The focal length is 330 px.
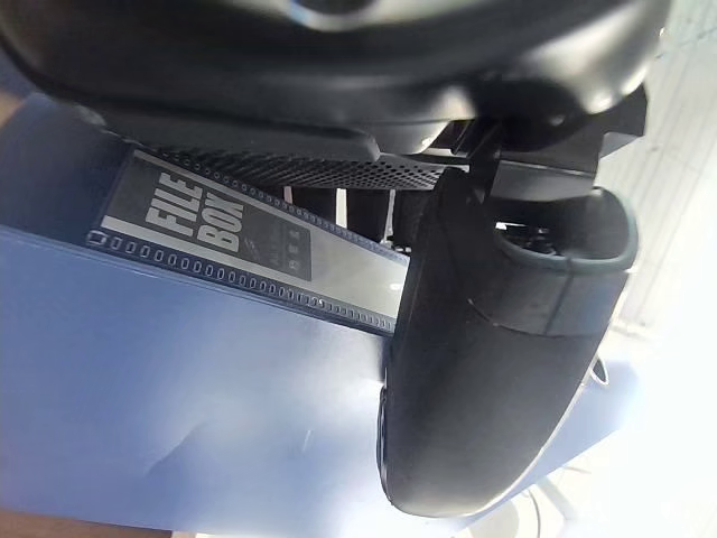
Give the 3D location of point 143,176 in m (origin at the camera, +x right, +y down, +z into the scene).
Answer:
(-0.051, -0.025, 0.075)

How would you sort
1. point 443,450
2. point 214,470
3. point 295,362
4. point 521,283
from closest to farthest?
point 521,283 < point 443,450 < point 295,362 < point 214,470

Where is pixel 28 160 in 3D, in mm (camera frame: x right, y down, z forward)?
(-65, -24, 62)

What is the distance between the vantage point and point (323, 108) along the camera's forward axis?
0.047 meters

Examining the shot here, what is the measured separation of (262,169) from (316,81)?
0.054 meters

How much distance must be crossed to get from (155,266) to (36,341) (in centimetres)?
3.7

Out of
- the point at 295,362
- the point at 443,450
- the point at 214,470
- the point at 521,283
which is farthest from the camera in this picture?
the point at 214,470

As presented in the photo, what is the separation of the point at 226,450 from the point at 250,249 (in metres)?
0.070

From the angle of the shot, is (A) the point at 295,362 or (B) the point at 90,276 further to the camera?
(A) the point at 295,362

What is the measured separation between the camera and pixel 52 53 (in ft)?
0.128

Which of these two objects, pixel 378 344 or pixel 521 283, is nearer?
pixel 521 283

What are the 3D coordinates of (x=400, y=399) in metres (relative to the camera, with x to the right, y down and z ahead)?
(0.006, 0.023, 0.069)

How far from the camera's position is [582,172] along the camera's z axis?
0.051m

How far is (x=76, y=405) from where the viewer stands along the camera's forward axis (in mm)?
90

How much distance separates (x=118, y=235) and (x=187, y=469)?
0.084 metres

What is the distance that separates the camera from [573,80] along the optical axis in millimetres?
43

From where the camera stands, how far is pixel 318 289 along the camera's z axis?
0.087 meters

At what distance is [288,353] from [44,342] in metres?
0.053

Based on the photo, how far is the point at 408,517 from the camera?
0.155 metres

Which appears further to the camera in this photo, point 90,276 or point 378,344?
point 378,344

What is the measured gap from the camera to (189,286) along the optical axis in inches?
2.67

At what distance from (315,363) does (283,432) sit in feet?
0.111

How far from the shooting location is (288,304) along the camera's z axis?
79 mm
